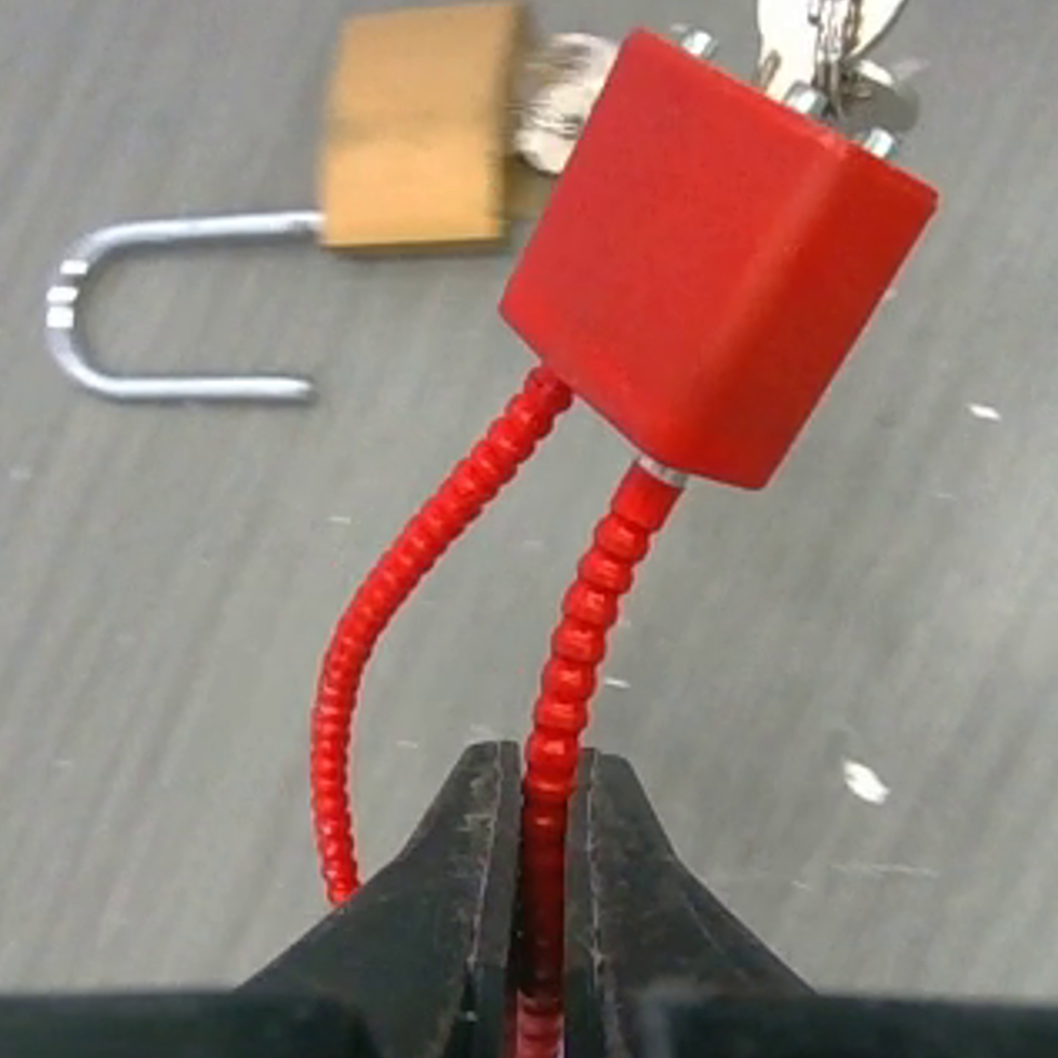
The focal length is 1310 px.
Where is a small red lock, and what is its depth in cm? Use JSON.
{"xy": [719, 245], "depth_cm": 10.9}
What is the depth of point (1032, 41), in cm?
27.0
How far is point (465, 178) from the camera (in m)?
0.292
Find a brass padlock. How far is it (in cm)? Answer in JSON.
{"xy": [422, 128], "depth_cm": 29.5}
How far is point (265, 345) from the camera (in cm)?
32.3
